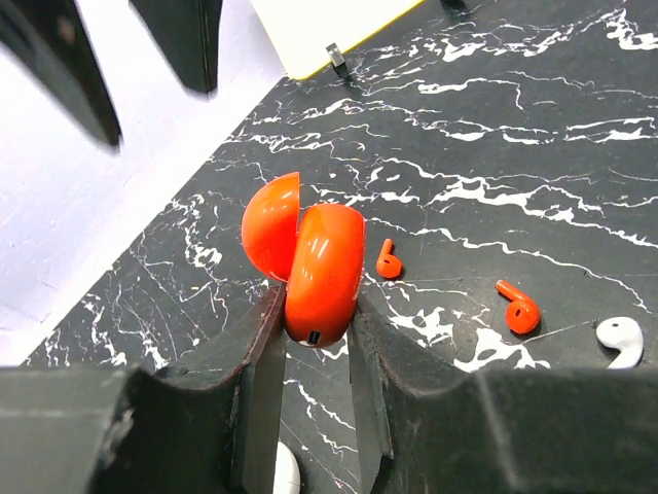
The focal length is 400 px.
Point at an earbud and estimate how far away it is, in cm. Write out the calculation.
Position in the image: (524, 314)
Edge pixels: (514, 287), (528, 333)
Size in the image = √((528 − 514)² + (333 − 287)²) = 48 px
Real size ≈ 2.5 cm
Depth = focal length × real size ÷ size in the image = 400 × 2.5 ÷ 48 = 20.8 cm
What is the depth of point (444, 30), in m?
0.427
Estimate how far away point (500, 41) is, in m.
0.361
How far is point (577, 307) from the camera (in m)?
0.196
